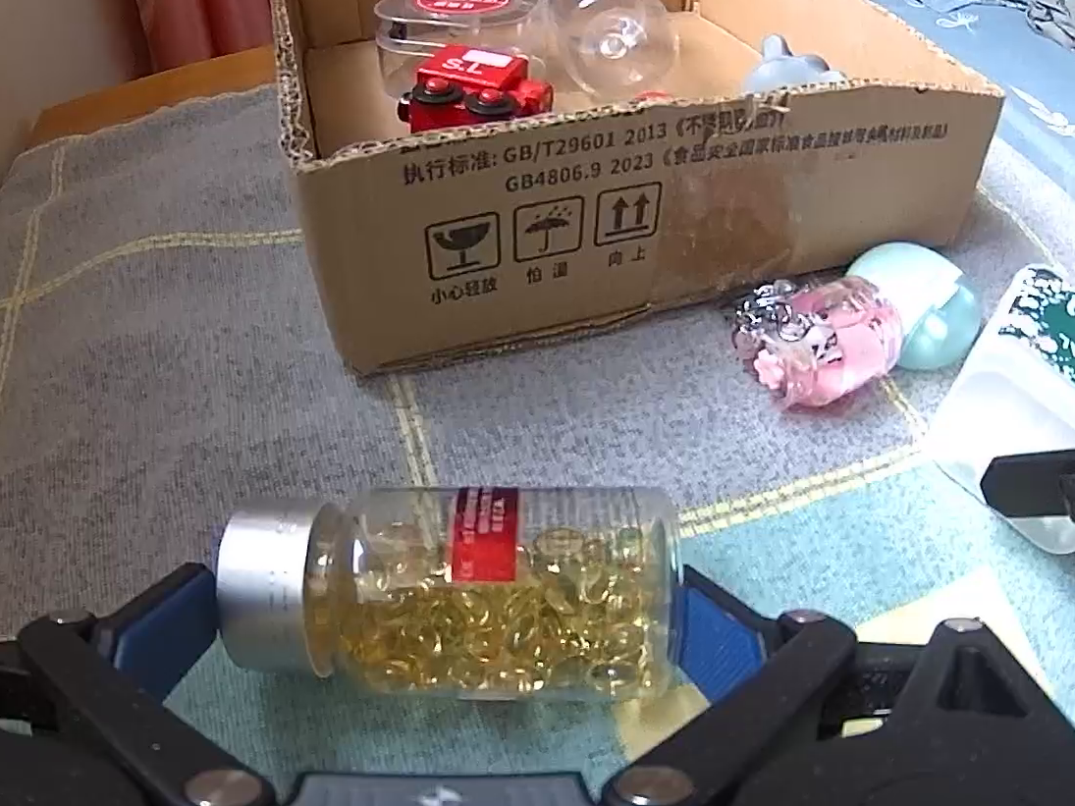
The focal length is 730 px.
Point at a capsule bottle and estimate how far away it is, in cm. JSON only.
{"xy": [456, 595], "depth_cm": 12.9}
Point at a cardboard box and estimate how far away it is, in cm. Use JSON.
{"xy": [643, 201], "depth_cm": 19.5}
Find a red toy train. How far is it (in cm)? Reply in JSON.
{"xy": [470, 90], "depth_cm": 25.4}
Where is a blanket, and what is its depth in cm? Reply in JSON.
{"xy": [133, 350], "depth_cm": 23.6}
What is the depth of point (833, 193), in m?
0.208
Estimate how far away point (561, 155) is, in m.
0.177
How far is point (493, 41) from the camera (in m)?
0.278
